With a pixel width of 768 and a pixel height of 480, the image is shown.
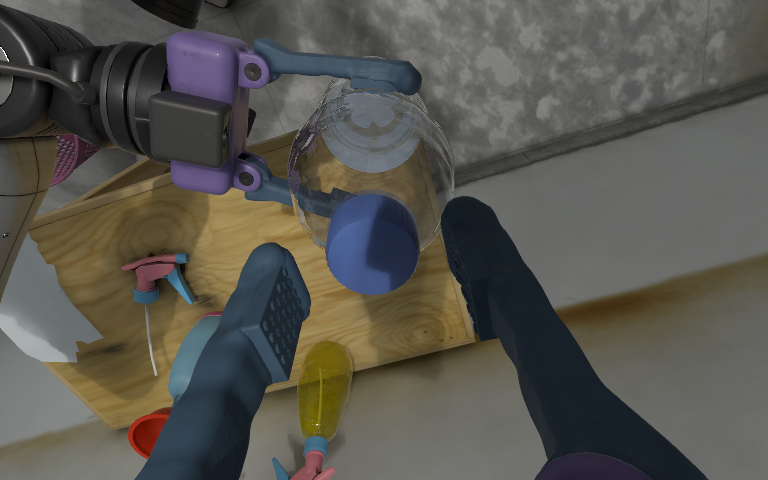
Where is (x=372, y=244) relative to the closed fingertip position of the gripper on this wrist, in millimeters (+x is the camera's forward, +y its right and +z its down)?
(1, 0, -5)

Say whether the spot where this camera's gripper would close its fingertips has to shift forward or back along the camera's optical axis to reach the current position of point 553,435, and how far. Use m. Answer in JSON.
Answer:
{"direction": "back", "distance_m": 0.073}

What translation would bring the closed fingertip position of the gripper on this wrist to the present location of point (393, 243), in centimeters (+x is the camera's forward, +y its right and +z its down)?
(0.1, 0.7, -0.5)

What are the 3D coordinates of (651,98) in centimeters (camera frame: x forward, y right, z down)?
(115.8, 78.3, -41.4)

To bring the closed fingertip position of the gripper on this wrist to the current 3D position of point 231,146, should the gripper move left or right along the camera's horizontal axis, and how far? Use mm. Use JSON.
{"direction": "left", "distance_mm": 86}

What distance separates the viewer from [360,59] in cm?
22.3

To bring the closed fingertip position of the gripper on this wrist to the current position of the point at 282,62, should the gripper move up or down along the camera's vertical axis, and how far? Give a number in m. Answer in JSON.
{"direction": "up", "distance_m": 0.105}

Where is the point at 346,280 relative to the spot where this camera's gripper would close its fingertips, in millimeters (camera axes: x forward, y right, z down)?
(8, -10, 8)

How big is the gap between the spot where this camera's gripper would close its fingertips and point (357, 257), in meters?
0.006

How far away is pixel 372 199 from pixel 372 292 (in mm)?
34

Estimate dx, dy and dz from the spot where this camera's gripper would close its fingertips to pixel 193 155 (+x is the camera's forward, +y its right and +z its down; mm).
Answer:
(72, -96, -51)

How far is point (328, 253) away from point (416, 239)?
0.031 m

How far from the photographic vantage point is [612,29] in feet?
3.501

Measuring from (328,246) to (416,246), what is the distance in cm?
3.1

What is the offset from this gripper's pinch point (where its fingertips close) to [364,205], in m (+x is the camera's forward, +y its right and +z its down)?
(0.003, -0.003, -0.019)

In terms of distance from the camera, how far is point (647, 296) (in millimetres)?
621

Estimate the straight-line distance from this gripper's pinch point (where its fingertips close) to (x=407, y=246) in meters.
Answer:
0.013

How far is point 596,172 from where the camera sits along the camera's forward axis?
1000 mm

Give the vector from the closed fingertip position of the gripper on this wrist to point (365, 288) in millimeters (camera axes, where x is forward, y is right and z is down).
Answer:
(10, -3, 11)

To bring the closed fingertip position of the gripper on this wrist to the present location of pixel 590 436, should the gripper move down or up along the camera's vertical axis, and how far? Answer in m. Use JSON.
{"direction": "down", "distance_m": 0.022}
